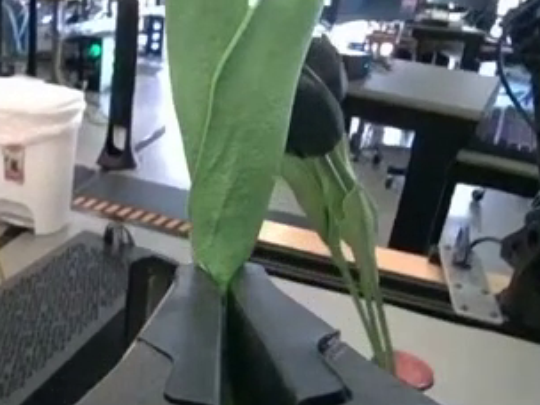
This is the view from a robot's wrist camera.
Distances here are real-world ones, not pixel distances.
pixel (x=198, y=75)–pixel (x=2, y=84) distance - 246 cm
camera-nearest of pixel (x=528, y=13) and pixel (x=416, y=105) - Pixel (x=528, y=13)
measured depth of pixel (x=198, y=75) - 10 cm
